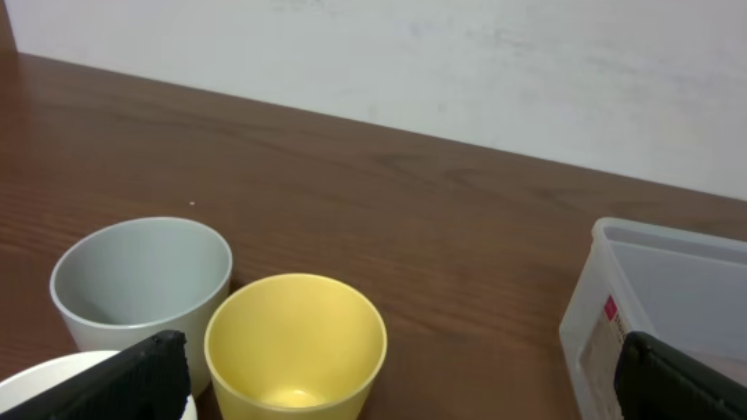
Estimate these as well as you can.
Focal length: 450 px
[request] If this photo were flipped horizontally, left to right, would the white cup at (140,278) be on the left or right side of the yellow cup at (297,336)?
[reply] right
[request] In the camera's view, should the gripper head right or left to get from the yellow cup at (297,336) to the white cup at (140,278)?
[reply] left
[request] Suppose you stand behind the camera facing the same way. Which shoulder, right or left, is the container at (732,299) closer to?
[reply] right
